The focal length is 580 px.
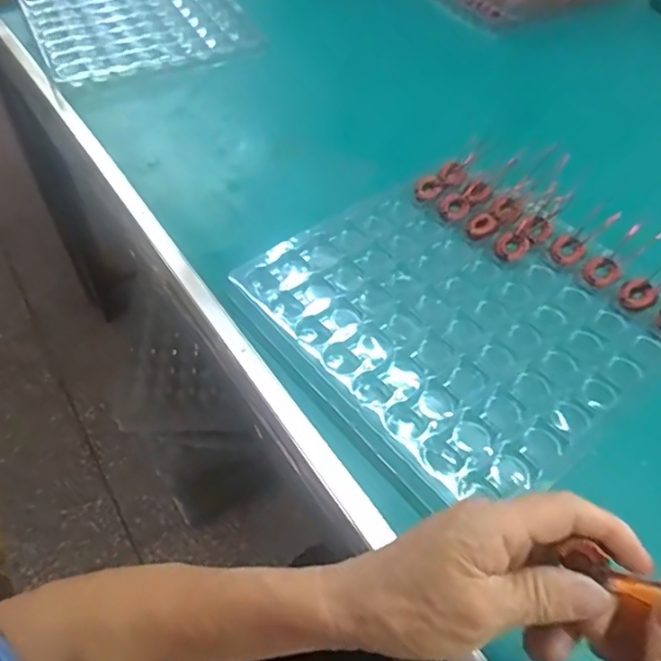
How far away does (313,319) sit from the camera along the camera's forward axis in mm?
471

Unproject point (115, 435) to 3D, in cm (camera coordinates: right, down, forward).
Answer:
(-44.5, 21.7, 115.3)

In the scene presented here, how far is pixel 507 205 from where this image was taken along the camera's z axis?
1.816ft

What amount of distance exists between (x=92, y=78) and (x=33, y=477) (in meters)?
0.773

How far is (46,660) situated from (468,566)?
230 mm

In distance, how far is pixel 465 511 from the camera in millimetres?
275

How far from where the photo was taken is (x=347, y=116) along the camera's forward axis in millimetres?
687

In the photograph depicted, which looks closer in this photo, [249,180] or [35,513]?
[249,180]

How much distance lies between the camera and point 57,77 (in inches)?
25.87

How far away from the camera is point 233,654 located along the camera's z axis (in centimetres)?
30.3

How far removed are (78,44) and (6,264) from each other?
2.907 ft

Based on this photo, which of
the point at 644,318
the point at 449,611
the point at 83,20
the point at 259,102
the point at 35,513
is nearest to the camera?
the point at 449,611

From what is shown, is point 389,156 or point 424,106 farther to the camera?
point 424,106

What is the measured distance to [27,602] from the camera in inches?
12.39

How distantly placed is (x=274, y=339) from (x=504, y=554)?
0.245m

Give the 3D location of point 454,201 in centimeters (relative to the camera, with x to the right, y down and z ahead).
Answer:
(11.7, -12.4, 56.5)

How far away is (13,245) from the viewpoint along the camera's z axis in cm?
145.4

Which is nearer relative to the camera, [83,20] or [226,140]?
[226,140]

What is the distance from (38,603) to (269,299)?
0.897ft

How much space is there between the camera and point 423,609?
0.856 ft

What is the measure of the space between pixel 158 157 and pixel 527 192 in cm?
37.7

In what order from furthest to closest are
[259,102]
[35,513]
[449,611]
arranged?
[35,513], [259,102], [449,611]

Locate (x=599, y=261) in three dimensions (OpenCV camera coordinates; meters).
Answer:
(0.229, -0.060, 0.519)
